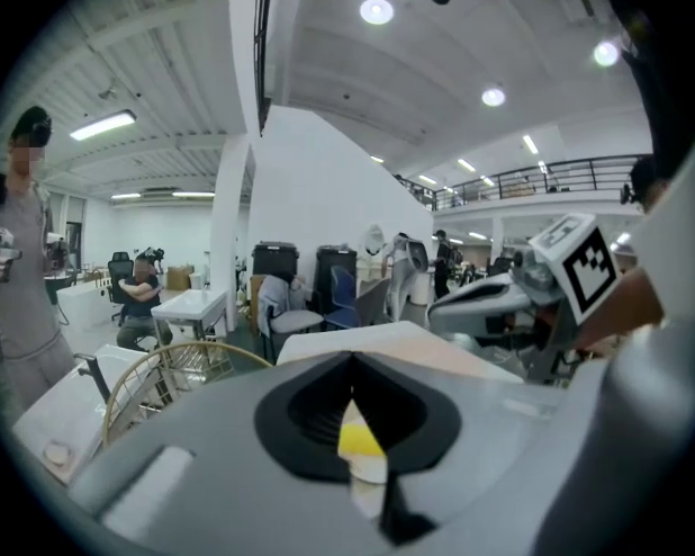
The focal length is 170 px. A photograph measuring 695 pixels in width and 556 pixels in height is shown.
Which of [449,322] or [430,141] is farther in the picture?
[430,141]

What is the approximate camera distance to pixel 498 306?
12.3 centimetres

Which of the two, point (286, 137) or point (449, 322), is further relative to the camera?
point (286, 137)

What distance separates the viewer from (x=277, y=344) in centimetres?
170.0

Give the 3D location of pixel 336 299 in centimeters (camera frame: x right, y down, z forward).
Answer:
(-11.4, 23.6, 180.7)

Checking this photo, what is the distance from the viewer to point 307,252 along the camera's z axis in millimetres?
2767

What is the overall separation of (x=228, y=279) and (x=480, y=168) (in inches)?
382.70

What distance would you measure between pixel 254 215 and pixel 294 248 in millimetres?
1009

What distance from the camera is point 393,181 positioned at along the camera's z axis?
3.26 metres

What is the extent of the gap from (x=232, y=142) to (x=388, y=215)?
2960mm

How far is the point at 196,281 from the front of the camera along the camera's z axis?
3663 mm

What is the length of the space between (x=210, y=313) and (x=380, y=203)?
10.800ft

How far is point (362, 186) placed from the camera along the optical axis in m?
2.99

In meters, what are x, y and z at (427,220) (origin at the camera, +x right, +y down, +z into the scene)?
(1.988, -1.415, 3.807)

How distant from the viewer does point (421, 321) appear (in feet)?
9.19

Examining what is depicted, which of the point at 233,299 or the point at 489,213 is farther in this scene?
the point at 489,213

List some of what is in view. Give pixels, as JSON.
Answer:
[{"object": "corn cob", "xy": [360, 440]}]

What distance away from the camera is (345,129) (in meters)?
5.19
